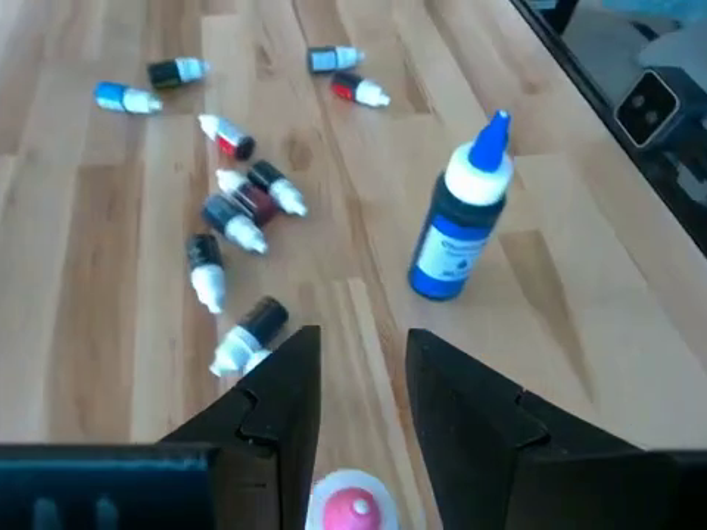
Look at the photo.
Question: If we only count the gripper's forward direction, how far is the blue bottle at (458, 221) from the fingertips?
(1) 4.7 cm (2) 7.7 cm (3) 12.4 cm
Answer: (3)

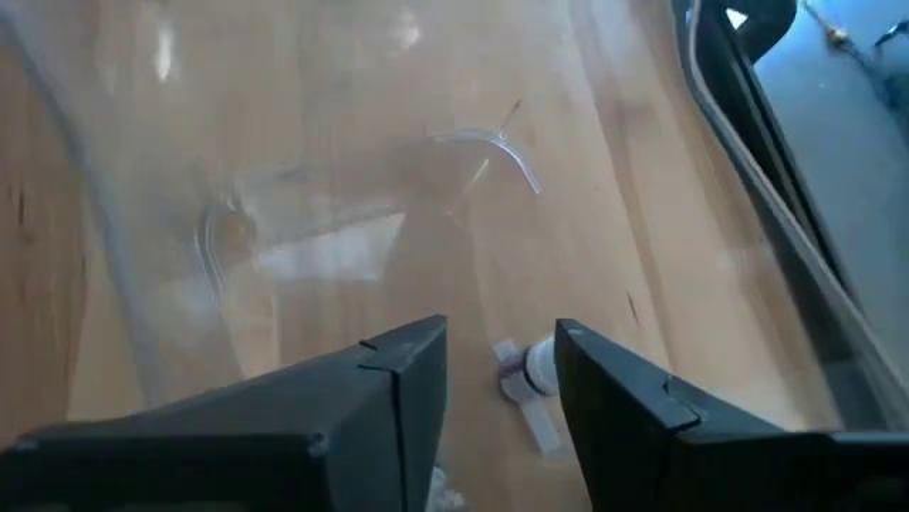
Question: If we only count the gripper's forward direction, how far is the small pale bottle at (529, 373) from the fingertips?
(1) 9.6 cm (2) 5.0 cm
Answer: (2)

